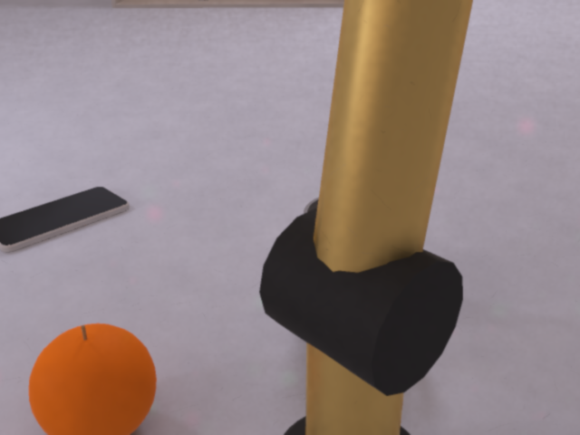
The distance between the camera and the phone at column 53, row 218 comes out to 27 inches.
Seen from the camera, point column 324, row 159 lies at a depth of 11 inches.
Going straight from point column 341, row 56 to the phone at column 53, row 218 covers 20 inches.
Of point column 341, row 56 and point column 121, row 167, the one in front from the camera's view is point column 341, row 56.
